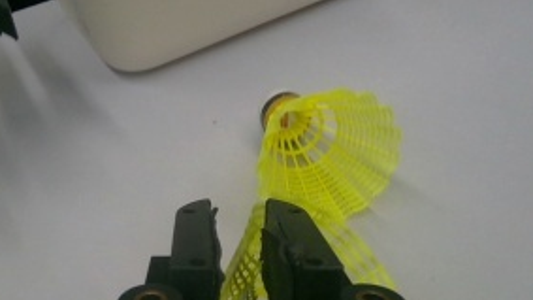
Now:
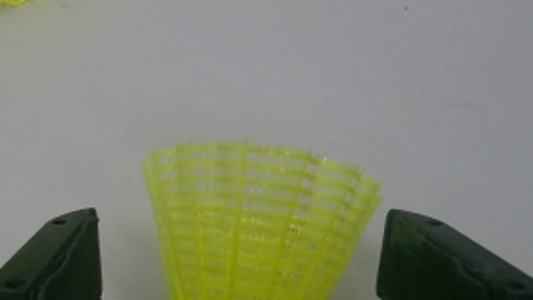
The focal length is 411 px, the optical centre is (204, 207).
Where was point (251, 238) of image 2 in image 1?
moved
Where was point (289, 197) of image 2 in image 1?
moved
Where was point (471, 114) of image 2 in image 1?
out of view
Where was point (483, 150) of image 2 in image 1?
out of view
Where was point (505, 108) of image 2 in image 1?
out of view
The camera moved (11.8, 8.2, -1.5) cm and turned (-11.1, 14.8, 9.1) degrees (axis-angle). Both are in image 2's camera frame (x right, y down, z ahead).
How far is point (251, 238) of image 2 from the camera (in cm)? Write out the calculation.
Match in image 1: it moved, so can't triangulate
Depth ≈ 9.0 cm
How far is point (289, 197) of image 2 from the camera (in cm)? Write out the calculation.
Match in image 1: it moved, so can't triangulate
Depth ≈ 8.7 cm
